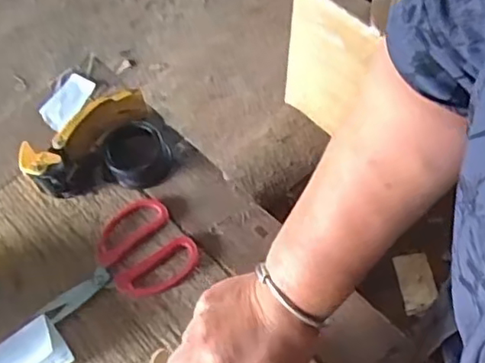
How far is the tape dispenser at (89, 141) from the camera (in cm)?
73.7
